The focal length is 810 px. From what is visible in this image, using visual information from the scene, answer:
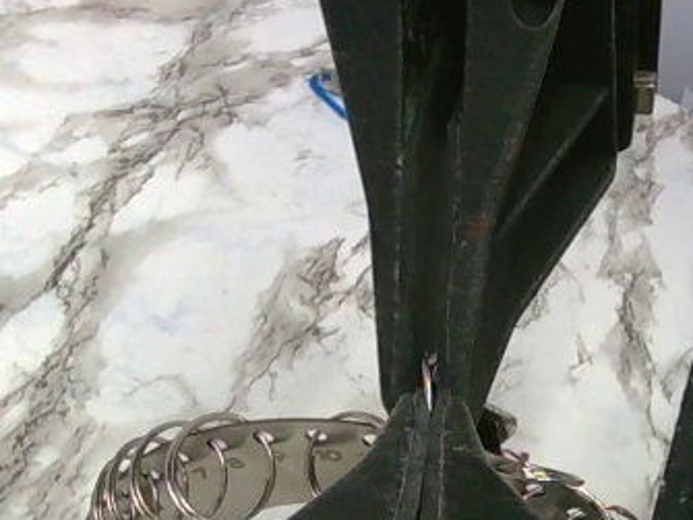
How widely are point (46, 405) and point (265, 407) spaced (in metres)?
0.090

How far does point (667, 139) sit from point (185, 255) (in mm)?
365

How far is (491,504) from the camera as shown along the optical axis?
91 mm

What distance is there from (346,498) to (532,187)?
0.279ft

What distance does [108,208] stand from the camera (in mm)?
438

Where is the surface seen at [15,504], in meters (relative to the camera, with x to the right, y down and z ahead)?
(-0.127, 0.095, 0.327)

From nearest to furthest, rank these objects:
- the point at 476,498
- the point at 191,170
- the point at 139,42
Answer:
the point at 476,498
the point at 191,170
the point at 139,42

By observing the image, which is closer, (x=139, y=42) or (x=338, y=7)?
(x=338, y=7)

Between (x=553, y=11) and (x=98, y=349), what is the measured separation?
298mm

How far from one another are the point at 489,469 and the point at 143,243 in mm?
346

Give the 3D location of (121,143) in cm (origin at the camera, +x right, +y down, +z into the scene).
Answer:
(-12.1, -6.3, 47.1)

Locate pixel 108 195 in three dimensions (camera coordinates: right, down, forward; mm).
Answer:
(-121, -32, 444)

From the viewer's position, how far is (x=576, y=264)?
474 millimetres

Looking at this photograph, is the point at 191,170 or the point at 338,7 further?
the point at 191,170

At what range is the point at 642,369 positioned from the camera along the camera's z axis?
0.427m

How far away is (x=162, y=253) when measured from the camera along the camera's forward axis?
1.392ft

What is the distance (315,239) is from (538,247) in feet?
0.921

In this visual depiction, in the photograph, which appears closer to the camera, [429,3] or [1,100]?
[429,3]

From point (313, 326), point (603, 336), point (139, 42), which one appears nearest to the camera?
point (313, 326)

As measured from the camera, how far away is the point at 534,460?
1.236 ft

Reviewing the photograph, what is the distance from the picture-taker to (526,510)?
0.089m

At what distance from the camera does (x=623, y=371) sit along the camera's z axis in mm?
425

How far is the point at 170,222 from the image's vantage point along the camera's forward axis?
0.438 meters
